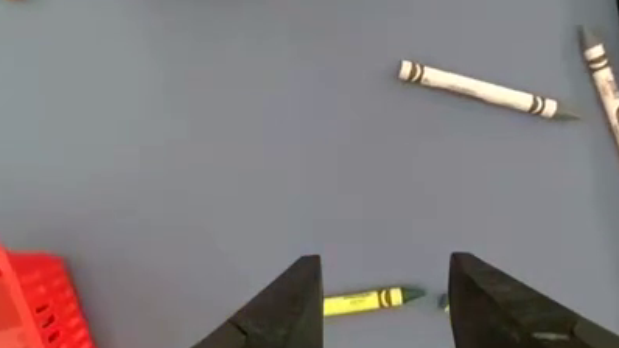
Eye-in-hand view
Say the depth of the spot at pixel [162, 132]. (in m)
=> about 0.257 meters
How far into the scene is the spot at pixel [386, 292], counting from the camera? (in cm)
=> about 24.8 centimeters
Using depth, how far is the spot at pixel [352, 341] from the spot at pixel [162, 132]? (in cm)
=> about 14.1 centimeters
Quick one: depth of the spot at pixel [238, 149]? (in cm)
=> about 25.5 centimeters
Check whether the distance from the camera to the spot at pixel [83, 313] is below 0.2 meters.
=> nope
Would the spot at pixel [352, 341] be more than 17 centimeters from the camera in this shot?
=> yep
